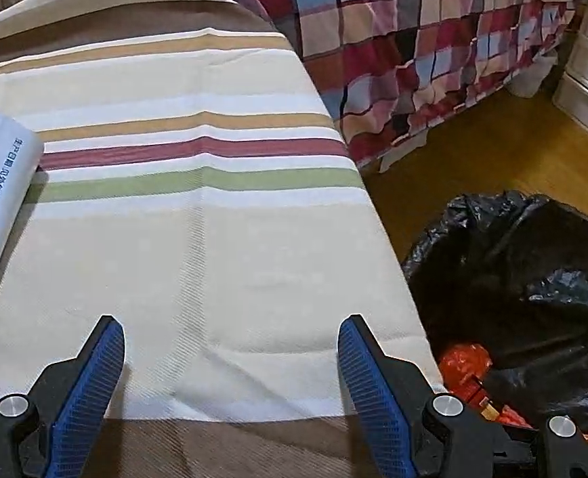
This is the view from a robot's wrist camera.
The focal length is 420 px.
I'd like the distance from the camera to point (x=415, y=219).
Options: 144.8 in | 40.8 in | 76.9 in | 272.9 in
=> 40.8 in
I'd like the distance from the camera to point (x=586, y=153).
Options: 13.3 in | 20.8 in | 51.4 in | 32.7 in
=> 51.4 in
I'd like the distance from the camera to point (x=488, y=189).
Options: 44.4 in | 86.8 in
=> 44.4 in
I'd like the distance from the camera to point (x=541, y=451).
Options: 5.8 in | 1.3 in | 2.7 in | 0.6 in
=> 2.7 in
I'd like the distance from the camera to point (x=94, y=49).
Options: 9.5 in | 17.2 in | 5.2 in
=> 9.5 in
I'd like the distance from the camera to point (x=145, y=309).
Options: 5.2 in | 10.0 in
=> 5.2 in
